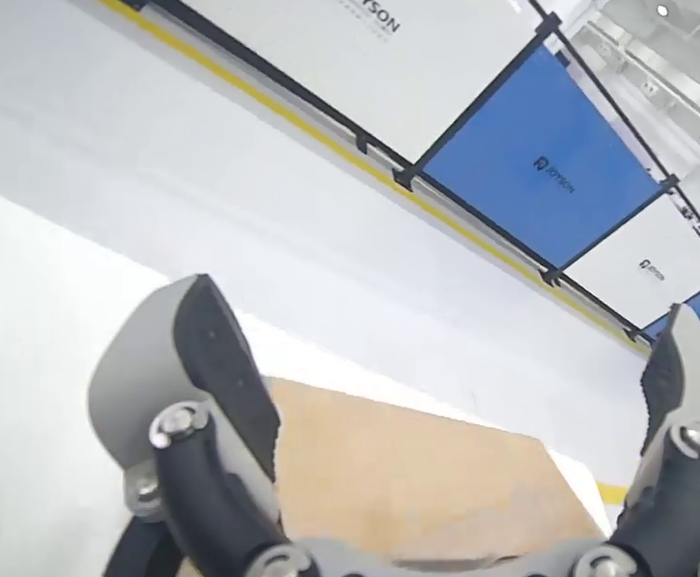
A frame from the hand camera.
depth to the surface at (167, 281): 0.50 m.
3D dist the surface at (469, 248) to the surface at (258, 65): 1.49 m.
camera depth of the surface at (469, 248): 2.66 m.
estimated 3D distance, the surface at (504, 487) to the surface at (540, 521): 0.04 m.
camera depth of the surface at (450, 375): 1.77 m.
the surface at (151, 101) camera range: 1.68 m.
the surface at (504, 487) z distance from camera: 0.36 m.
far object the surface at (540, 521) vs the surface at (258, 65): The surface at (258, 65).
